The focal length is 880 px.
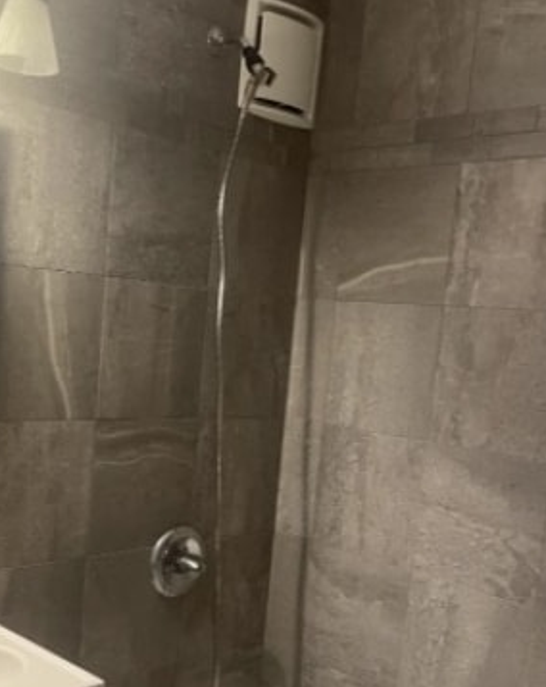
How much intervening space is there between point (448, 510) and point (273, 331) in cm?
64

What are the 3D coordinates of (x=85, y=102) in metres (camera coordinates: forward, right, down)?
(1.86, -0.39, -0.50)

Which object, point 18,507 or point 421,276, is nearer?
point 18,507

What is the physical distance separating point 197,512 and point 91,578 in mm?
331

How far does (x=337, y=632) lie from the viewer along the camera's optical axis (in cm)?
225

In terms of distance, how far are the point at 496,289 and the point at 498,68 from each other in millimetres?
489

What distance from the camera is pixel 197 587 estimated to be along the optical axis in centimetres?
220

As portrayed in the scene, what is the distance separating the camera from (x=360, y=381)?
2.24 m

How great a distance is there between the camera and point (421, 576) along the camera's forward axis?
2.10 metres

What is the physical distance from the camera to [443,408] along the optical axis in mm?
2081

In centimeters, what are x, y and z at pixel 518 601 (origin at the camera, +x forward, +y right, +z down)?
(194, 54, 57)

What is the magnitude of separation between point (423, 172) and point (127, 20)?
0.76 m

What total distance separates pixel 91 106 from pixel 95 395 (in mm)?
608

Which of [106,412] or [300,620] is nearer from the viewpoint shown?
[106,412]

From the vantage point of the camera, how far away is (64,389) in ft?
6.11

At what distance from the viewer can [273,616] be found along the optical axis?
2.39 metres

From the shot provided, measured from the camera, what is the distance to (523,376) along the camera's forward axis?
1959 millimetres

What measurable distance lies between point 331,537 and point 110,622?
24.3 inches

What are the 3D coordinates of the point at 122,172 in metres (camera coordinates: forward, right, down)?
(1.94, -0.33, -0.37)

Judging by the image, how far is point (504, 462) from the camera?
197cm

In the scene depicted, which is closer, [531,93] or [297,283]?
[531,93]
